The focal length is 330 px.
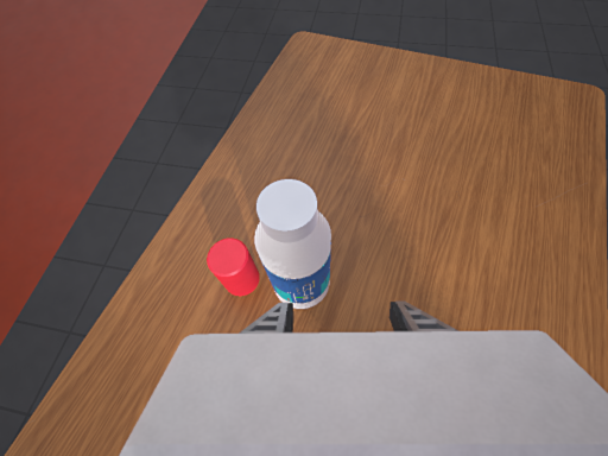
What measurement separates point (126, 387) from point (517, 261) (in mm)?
306

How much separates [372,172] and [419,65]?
16.5 cm

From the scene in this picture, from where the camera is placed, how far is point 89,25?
2171 mm

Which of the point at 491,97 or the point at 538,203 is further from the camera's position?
the point at 491,97

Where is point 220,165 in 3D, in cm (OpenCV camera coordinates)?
(-8.2, -6.1, 32.2)

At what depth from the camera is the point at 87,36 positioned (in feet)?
6.931

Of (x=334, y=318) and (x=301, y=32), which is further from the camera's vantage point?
(x=301, y=32)

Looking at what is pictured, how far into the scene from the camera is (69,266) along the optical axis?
0.914 ft

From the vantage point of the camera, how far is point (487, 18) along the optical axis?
0.411 metres

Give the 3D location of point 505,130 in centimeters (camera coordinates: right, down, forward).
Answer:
(19.8, -9.7, 32.2)

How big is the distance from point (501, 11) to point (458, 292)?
0.389 m

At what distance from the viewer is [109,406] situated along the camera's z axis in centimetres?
22.5

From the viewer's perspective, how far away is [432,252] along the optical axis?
0.266 metres

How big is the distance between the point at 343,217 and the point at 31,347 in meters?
0.264

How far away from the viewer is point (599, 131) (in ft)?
1.033

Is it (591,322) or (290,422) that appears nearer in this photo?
(290,422)

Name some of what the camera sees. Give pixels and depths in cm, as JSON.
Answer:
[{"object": "bottle", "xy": [293, 242], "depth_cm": 16.8}, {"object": "cylinder", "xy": [233, 266], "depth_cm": 21.9}]

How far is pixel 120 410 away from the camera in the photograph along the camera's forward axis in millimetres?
224
